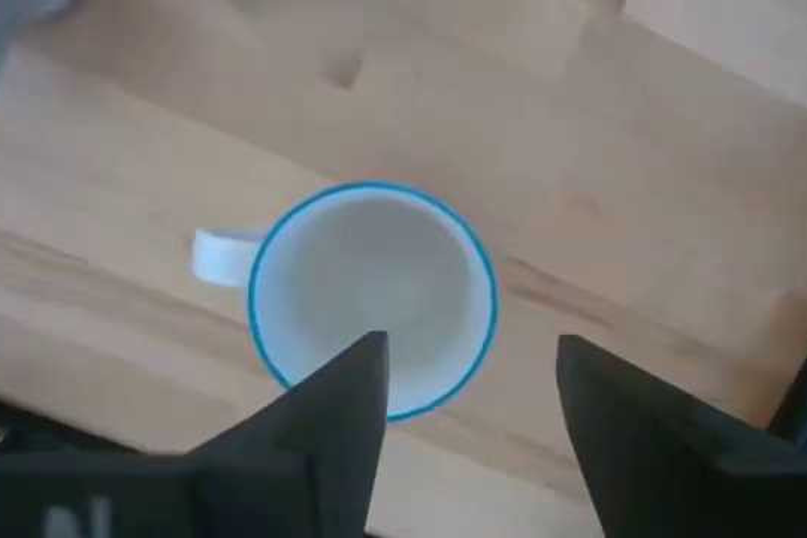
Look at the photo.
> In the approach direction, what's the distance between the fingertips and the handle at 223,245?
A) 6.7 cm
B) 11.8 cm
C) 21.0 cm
A
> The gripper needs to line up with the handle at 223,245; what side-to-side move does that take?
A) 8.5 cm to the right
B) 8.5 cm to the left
B
